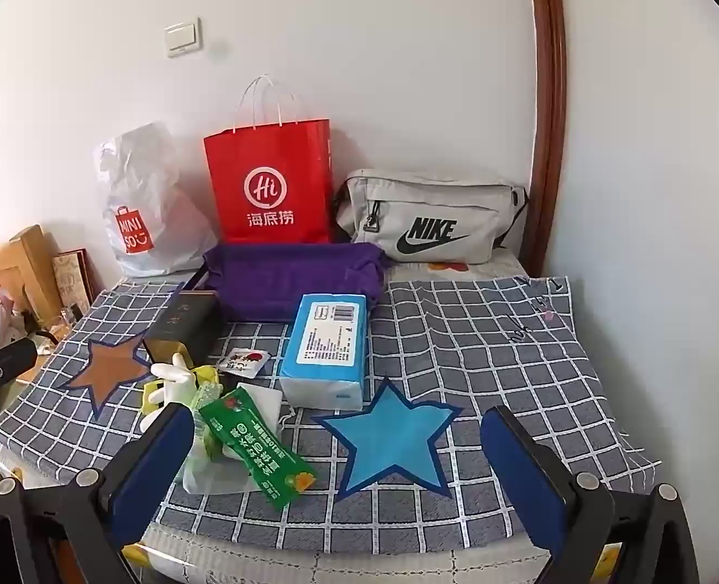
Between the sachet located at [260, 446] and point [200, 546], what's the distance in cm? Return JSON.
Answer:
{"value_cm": 12}
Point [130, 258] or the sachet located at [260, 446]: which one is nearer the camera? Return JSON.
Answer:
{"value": "sachet located at [260, 446]"}
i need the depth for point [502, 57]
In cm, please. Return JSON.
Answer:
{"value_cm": 57}
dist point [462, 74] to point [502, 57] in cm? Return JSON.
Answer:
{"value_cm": 11}
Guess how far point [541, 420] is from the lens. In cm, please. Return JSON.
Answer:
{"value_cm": 34}
